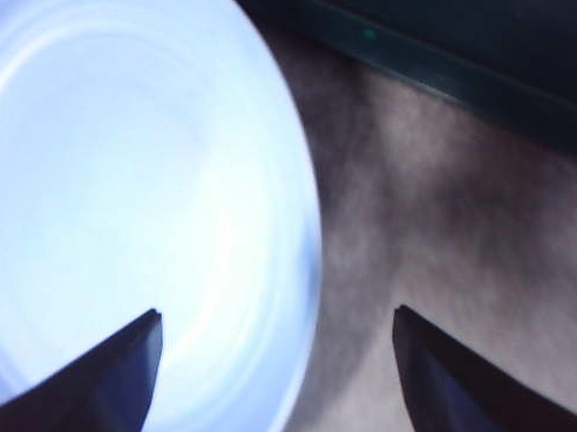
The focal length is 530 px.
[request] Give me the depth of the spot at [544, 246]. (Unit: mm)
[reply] 134
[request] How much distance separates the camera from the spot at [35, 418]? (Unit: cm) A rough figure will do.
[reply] 8
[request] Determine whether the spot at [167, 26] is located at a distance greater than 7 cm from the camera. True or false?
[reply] True.
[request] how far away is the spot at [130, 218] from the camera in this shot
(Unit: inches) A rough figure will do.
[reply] 7
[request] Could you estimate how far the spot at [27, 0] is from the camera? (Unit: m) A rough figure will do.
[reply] 0.19
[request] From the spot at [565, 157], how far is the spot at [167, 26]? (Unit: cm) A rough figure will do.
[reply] 13
